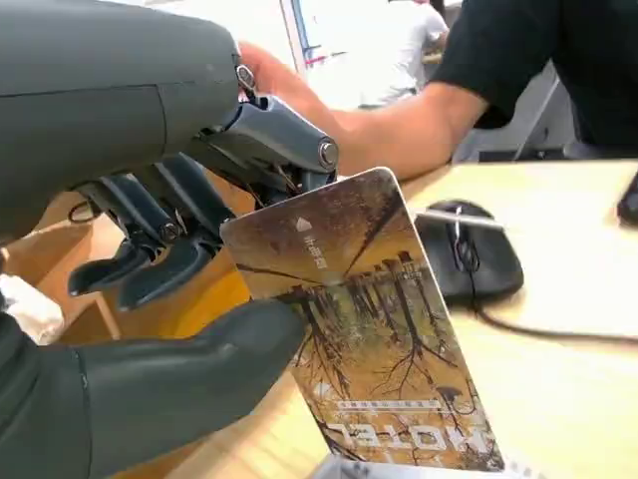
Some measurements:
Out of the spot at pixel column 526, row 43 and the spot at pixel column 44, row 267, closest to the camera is the spot at pixel column 44, row 267.
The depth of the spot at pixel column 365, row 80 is 2.18 m.
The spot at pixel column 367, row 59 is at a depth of 2.17 m.
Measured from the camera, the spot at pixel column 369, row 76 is 2.17 m away.
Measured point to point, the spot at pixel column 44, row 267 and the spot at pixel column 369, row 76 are 2.10 m apart.
